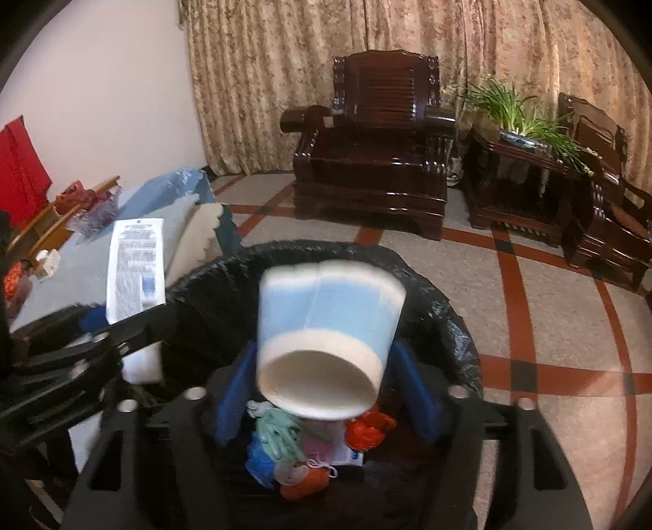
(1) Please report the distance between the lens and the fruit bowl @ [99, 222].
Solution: This photo doesn't show any fruit bowl.
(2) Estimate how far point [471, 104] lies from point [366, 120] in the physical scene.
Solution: Roughly 703 mm.
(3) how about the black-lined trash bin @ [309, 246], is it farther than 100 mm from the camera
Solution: yes
